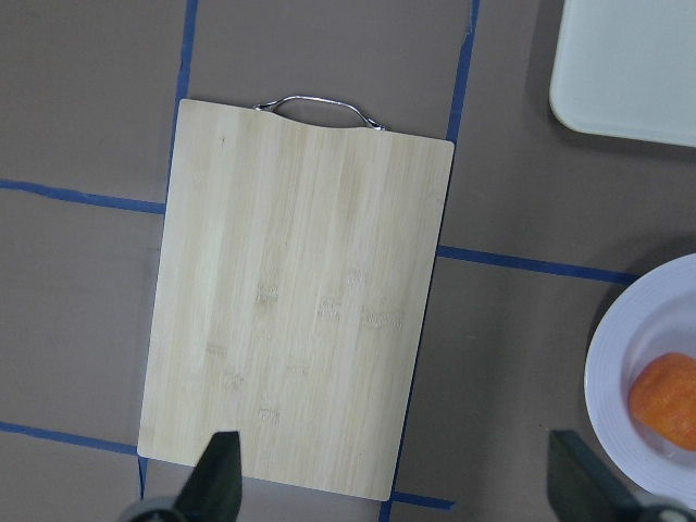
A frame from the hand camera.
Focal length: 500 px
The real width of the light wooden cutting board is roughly 24.3 cm.
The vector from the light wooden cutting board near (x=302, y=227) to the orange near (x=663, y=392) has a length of 33.9 cm.
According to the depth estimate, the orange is 42.5 cm from the camera.
